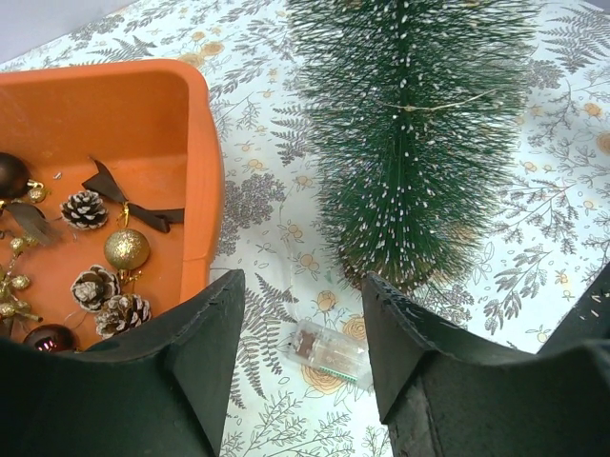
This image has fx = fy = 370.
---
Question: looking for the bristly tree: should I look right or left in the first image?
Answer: right

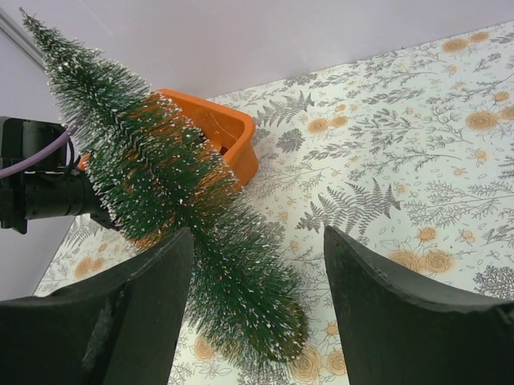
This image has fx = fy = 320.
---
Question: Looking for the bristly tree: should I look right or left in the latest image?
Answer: left

